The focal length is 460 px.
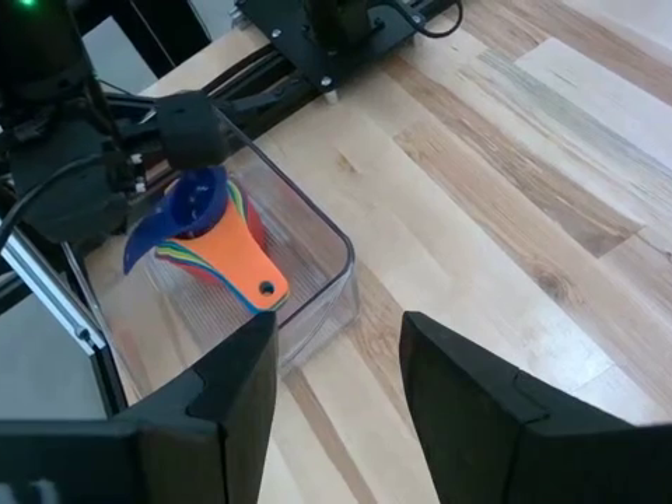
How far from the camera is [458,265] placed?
1.179 feet

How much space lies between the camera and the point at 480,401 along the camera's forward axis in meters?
0.069

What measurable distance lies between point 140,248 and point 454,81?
32.3 cm

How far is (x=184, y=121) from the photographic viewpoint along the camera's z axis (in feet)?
0.996

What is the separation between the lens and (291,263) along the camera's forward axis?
395 mm

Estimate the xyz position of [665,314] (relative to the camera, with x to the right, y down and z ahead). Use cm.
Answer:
(21.3, 4.1, 31.1)

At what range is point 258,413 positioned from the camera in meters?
0.079

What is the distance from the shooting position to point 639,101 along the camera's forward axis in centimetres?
38.4

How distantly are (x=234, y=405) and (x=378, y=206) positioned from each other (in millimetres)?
346

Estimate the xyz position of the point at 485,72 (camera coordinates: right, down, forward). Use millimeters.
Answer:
(138, -168, 436)

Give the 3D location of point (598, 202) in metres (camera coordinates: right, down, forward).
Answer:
(0.195, -0.037, 0.355)

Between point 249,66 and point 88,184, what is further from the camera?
point 249,66

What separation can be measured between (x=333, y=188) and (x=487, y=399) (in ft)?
1.188

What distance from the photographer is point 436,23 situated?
0.480 meters

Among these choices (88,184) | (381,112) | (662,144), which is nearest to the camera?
(88,184)

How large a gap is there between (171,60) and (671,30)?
2.217ft

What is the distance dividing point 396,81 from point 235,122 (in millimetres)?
166

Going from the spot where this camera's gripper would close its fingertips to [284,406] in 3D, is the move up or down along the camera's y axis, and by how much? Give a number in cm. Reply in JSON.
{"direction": "down", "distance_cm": 9.8}

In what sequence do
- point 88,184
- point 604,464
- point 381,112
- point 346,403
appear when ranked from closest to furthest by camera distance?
point 604,464 → point 88,184 → point 346,403 → point 381,112

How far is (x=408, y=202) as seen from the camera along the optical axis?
0.395 metres

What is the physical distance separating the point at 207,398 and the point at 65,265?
46.8cm

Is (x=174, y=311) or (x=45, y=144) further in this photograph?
(x=174, y=311)

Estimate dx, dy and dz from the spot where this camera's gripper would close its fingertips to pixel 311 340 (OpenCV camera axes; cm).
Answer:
(-2.1, 5.1, 24.8)

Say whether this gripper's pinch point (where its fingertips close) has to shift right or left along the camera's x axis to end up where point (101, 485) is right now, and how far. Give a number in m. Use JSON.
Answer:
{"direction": "left", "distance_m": 0.019}

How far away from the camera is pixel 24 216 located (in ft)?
0.747

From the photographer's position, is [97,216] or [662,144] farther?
[662,144]

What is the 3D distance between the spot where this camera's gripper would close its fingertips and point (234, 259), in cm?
22.8
